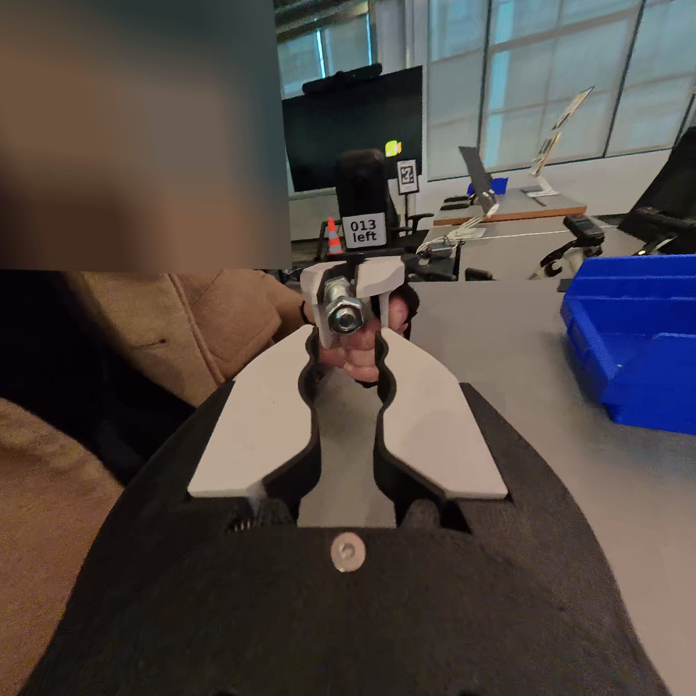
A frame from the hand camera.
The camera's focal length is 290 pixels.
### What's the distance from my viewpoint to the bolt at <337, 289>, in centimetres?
I'd say 15.3 centimetres.

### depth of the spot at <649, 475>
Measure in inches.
Roughly 8.9 inches.

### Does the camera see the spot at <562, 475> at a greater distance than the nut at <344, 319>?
Yes

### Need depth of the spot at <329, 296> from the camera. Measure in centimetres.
The spot at <329, 296> sits about 15.4 centimetres away.

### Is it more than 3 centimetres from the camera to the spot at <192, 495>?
Yes

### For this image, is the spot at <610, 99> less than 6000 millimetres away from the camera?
Yes

